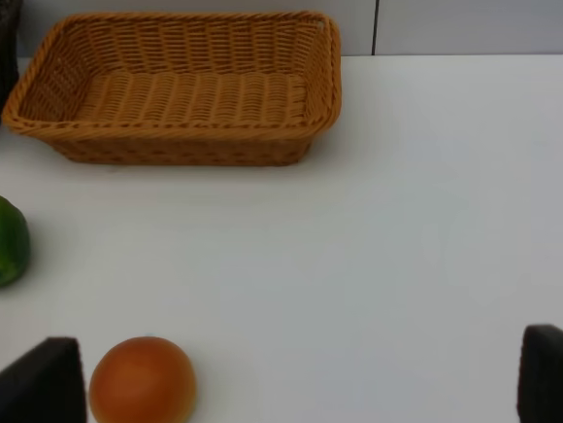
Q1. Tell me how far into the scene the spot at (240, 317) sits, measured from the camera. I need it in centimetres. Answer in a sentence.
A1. The camera is 41.9 centimeters from the spot at (240, 317).

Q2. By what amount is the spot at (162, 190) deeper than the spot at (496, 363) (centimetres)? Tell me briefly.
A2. Close to 12.9 centimeters.

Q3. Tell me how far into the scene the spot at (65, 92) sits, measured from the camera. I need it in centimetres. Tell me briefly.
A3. About 58.3 centimeters from the camera.

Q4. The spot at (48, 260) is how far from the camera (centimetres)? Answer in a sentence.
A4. I'd estimate 46.5 centimeters.

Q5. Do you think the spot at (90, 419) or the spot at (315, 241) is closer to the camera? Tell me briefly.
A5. Going with the spot at (90, 419).

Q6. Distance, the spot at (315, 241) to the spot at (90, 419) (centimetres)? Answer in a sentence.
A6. It's about 20.5 centimeters.

